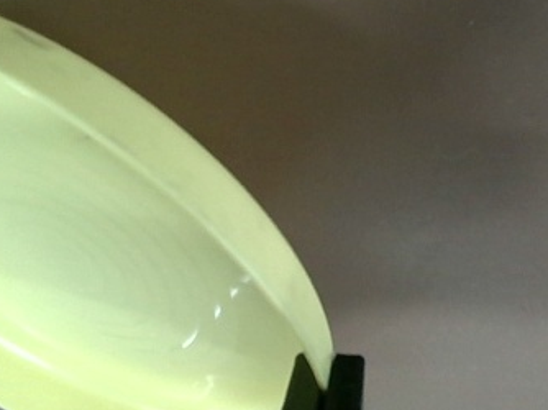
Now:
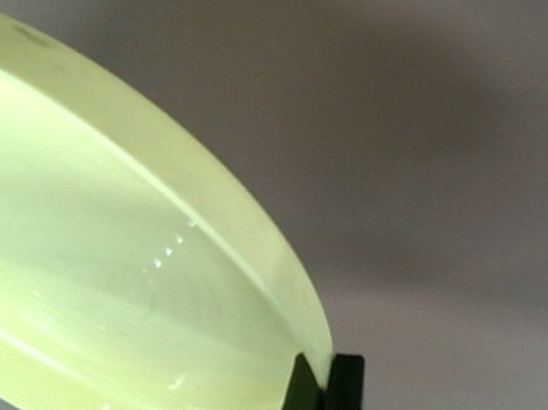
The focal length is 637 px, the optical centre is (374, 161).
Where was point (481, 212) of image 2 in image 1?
hidden
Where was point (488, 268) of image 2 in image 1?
hidden
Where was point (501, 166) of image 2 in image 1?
[184, 109]
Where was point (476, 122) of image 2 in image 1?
[124, 52]
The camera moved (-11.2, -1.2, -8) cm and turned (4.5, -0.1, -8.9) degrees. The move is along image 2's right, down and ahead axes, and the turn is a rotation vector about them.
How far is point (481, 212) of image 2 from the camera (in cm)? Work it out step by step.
Match in image 1: hidden, so can't triangulate
Depth ≈ 29.2 cm
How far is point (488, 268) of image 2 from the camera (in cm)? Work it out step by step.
Match in image 1: hidden, so can't triangulate
Depth ≈ 30.8 cm
